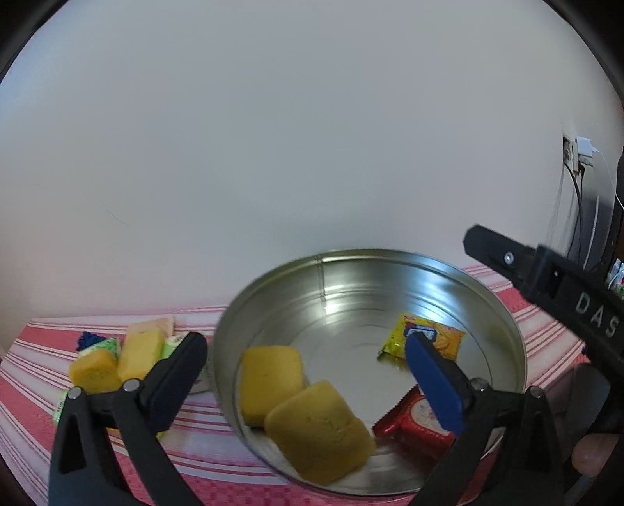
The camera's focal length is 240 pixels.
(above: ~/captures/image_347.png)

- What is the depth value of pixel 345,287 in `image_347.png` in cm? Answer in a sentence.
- The picture puts pixel 345,287 in `image_347.png` at a depth of 31.3 cm.
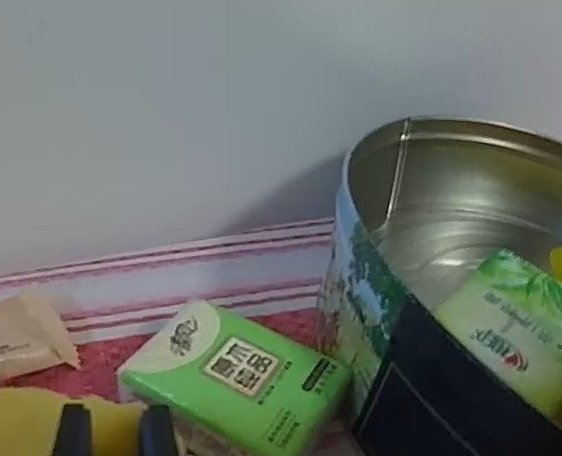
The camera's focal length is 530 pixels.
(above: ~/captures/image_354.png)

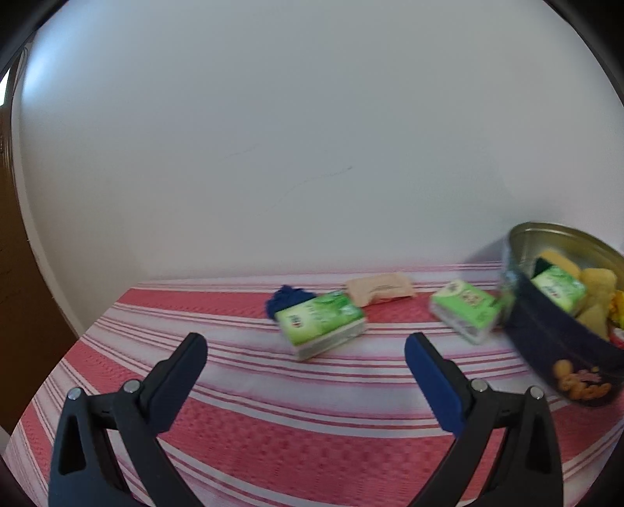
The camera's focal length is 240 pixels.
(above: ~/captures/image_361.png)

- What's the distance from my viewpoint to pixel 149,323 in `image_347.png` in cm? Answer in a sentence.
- The z-distance from the camera to pixel 149,323 in `image_347.png` is 29.3 cm.
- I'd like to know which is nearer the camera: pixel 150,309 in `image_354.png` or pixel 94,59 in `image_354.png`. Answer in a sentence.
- Comparing pixel 150,309 in `image_354.png` and pixel 94,59 in `image_354.png`, the smaller distance from the camera belongs to pixel 94,59 in `image_354.png`.
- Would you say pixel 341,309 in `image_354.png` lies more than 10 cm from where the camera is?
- yes
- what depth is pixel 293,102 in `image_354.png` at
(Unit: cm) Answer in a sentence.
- Along the camera's viewing axis, pixel 293,102 in `image_354.png` is 26.8 cm out.
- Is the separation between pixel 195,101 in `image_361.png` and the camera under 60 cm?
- yes
